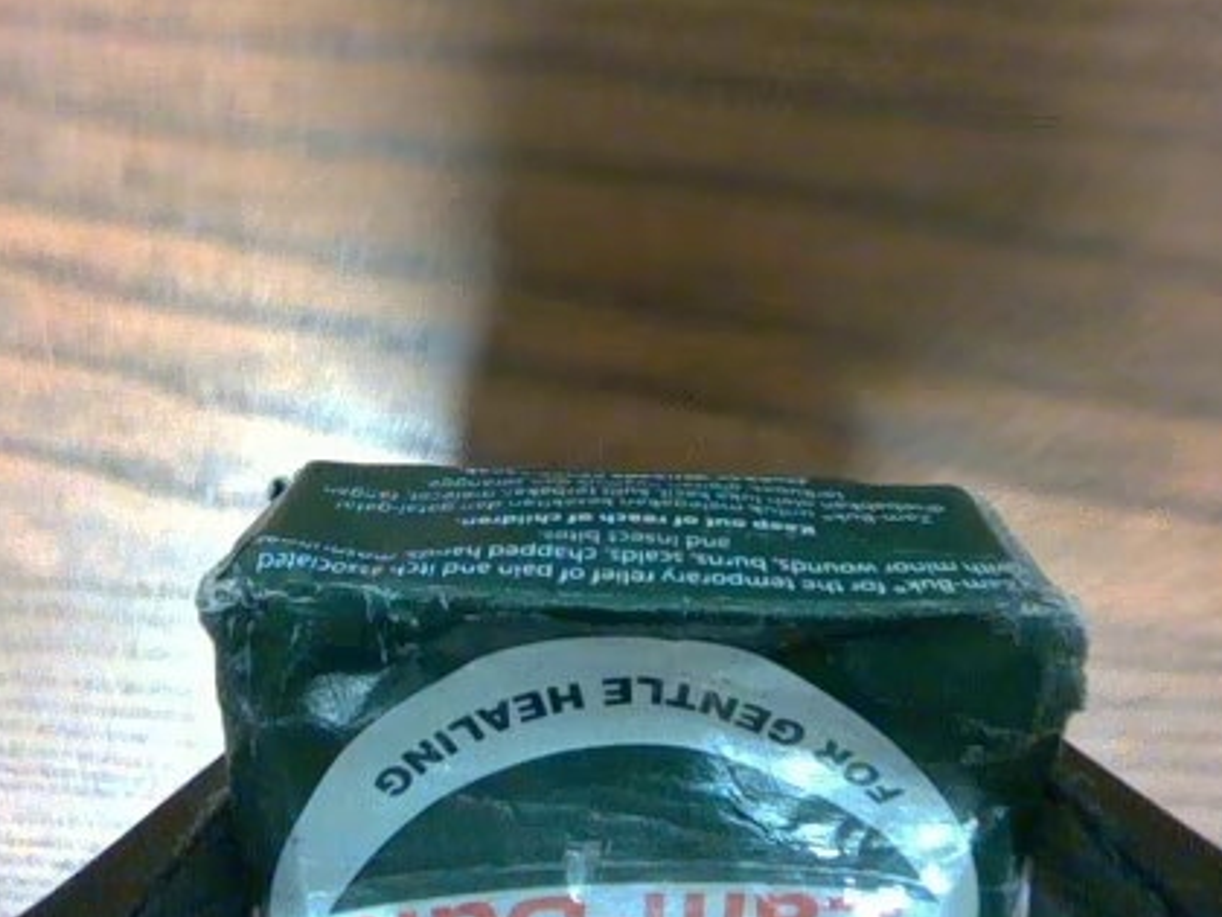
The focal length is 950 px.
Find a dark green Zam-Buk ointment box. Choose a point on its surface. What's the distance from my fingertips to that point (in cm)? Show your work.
Where the fingertips would meet: at (603, 791), depth ≈ 9.5 cm
Dark green Zam-Buk ointment box: at (650, 711), depth ≈ 6.8 cm
Forward = object depth - fingertip depth = 6.8 - 9.5 = -2.7 cm
Right of the fingertips ≈ 0.3 cm
Down from the fingertips ≈ -1.6 cm
Straight-line distance = √(forward² + right² + down²) = √((-2.7)² + 0.3² + (-1.6)²) = 3.2 cm
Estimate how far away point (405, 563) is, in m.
0.070
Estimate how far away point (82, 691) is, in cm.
14.4
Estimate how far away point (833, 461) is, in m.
0.132
